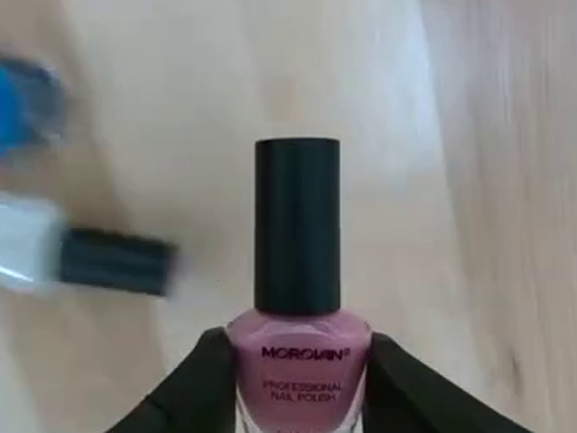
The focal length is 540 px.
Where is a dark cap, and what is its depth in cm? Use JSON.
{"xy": [297, 162], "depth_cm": 8.9}
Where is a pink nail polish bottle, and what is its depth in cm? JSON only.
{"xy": [301, 338], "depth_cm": 9.1}
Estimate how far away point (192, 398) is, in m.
0.076
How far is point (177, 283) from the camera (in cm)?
15.4
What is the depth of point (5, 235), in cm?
13.9
